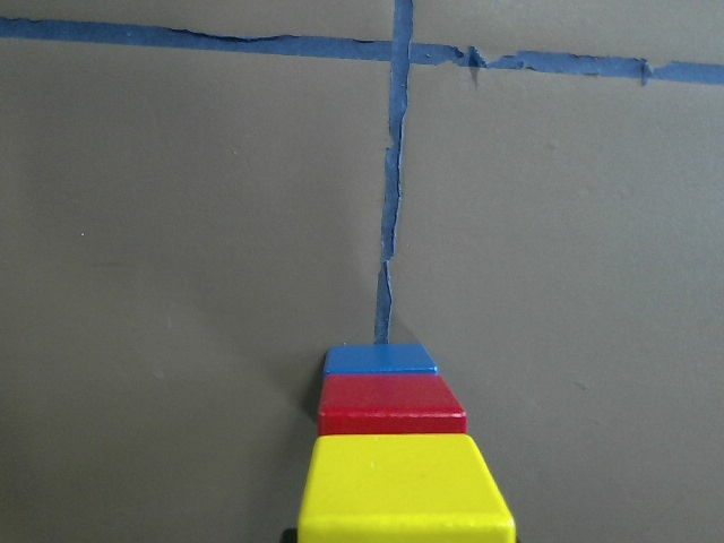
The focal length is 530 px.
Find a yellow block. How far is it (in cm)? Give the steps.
Position in the image: (411, 487)
Opposite edges: (306, 488), (497, 488)
Apparent size = 497 - 306 = 191 px
True size: about 5.0 cm
Distance = focal length * true size / apparent size = 530 * 5.0 / 191 = 13.9 cm
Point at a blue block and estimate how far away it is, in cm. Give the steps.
Position in the image: (405, 356)
Opposite edges: (326, 359), (431, 358)
Apparent size = sqrt((431 - 326)^2 + (359 - 358)^2) = 105 px
True size: about 4.9 cm
Distance = focal length * true size / apparent size = 530 * 4.9 / 105 = 24.7 cm
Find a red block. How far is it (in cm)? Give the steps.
Position in the image: (370, 402)
Opposite edges: (320, 405), (459, 402)
Apparent size = sqrt((459 - 320)^2 + (405 - 402)^2) = 139 px
True size: about 5.0 cm
Distance = focal length * true size / apparent size = 530 * 5.0 / 139 = 19.1 cm
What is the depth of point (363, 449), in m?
0.157
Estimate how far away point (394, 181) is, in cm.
26.9
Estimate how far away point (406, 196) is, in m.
0.270
